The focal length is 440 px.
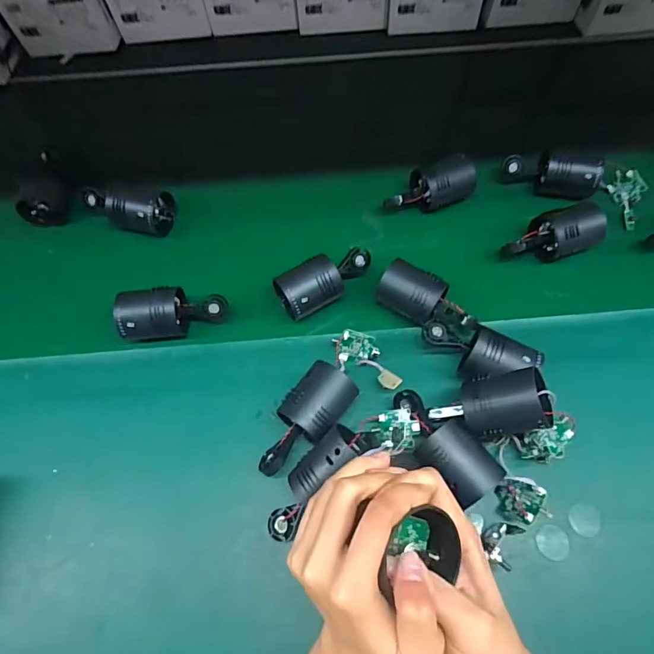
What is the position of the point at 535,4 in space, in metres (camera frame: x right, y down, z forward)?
(0.357, -0.552, 0.761)

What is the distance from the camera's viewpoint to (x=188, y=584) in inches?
17.18

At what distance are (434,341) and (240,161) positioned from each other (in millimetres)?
776

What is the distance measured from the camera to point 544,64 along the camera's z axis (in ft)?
2.728

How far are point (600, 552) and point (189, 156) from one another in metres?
1.008

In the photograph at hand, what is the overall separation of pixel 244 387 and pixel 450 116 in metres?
0.740

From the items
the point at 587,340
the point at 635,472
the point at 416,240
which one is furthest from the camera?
the point at 416,240

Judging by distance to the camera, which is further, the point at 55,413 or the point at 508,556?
the point at 55,413

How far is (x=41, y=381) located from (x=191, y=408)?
16.5 centimetres

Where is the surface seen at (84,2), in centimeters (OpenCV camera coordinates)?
(-39.0, -52.1, 71.5)

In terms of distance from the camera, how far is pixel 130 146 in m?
0.931

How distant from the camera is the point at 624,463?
0.440 meters

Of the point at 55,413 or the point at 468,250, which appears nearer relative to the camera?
the point at 55,413

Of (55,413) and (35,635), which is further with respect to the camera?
(55,413)

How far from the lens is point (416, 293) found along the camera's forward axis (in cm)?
47.8

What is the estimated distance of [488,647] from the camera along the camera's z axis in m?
0.220

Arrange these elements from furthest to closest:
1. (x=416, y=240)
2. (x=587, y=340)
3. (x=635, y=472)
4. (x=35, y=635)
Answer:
(x=416, y=240)
(x=587, y=340)
(x=635, y=472)
(x=35, y=635)

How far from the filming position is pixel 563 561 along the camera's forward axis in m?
0.401

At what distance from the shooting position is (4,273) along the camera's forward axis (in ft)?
2.437

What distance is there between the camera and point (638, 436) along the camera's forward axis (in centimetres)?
45.5

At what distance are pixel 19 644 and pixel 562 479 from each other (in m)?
0.506

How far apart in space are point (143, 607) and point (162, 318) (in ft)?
0.907

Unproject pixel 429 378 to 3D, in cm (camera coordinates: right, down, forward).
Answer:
(11.2, 5.7, 48.6)
